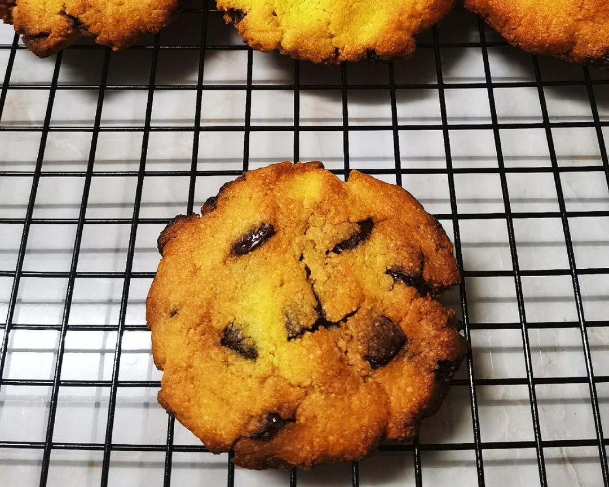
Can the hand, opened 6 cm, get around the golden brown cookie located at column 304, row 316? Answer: nope
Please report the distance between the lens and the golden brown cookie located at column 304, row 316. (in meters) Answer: 0.246 m
